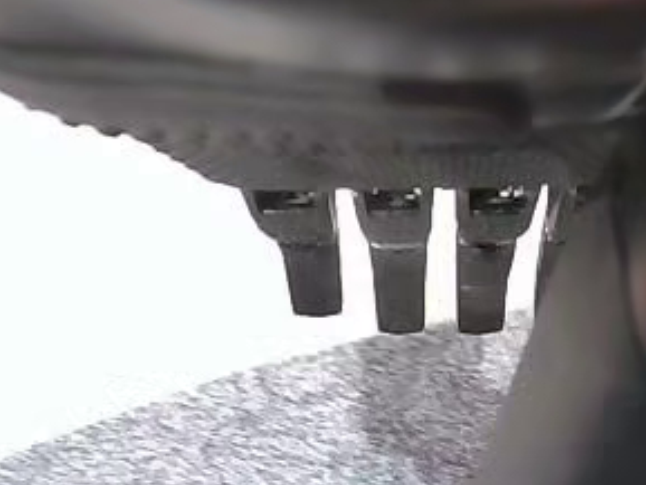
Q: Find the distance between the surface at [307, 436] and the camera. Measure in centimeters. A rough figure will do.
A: It's 47 centimeters away.
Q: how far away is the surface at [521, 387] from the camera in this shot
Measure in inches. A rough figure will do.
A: I'd estimate 3 inches.
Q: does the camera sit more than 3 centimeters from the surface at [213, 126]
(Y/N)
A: Y.
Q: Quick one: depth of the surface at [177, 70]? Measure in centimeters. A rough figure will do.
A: Roughly 6 centimeters.
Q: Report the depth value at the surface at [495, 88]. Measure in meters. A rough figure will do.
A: I'd say 0.06 meters.
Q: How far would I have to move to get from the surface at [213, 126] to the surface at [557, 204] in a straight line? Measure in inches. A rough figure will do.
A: 3 inches
